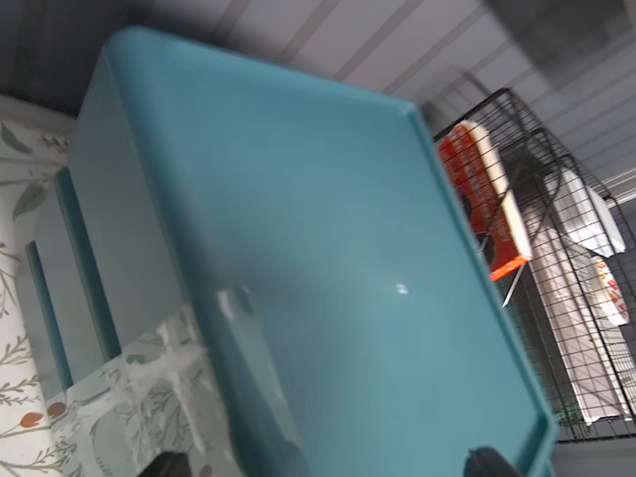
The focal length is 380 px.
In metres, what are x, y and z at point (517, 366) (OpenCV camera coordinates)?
(0.111, 0.067, 0.211)

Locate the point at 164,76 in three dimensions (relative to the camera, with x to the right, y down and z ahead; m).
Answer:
(-0.048, -0.047, 0.121)

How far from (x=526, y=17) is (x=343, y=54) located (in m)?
0.17

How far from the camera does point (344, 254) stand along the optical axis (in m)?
0.15

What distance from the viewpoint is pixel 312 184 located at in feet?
0.49

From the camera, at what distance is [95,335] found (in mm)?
154

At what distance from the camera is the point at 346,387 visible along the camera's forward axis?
0.409 ft

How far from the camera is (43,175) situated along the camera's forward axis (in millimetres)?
293

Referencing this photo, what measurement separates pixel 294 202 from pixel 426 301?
0.08m

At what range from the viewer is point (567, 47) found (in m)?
0.39

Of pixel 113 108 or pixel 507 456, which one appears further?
pixel 507 456

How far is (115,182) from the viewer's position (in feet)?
0.41

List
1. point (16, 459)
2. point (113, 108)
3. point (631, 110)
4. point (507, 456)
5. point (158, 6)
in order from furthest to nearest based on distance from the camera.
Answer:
point (631, 110)
point (158, 6)
point (16, 459)
point (507, 456)
point (113, 108)

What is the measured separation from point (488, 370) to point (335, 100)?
0.477ft

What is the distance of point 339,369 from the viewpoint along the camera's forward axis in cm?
12.5

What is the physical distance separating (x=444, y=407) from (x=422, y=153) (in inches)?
5.24

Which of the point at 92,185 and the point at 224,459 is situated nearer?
the point at 224,459

